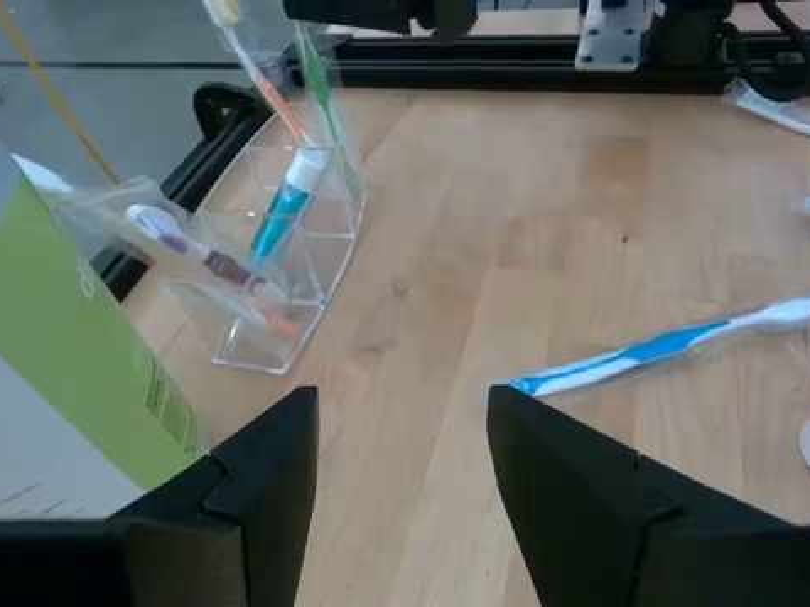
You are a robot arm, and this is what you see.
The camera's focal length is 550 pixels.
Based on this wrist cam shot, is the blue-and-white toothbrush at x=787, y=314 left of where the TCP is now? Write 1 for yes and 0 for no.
0
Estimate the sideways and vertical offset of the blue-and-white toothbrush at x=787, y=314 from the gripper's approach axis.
22 centimetres right, then 5 centimetres down
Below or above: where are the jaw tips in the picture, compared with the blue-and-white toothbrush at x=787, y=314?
below
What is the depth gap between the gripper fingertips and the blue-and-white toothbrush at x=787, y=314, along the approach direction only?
about 18 centimetres
